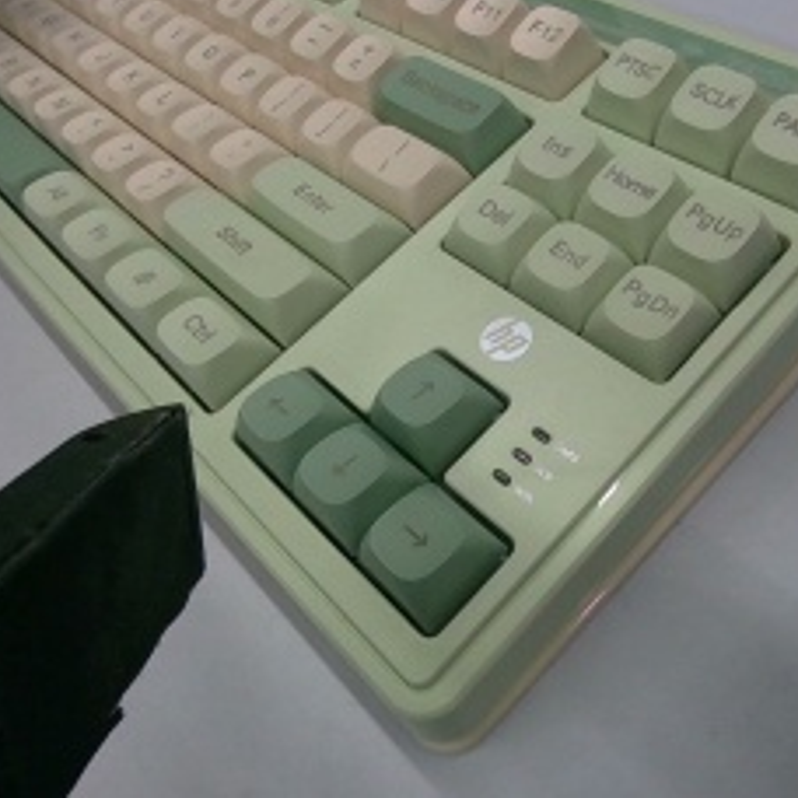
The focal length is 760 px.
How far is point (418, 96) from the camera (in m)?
0.175
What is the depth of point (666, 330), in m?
0.130
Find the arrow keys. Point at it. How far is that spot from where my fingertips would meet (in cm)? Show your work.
Where the fingertips would meet: at (552, 421), depth ≈ 11.2 cm
Arrow keys: at (376, 467), depth ≈ 12.7 cm
Forward = object depth − fingertip depth = 12.7 − 11.2 = 1.5 cm
Right of the fingertips ≈ -2.8 cm
Down from the fingertips ≈ 0.8 cm
Straight-line distance = √(forward² + right² + down²) = √(1.5² + (-2.8)² + 0.8²) = 3.3 cm
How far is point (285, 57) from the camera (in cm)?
20.1
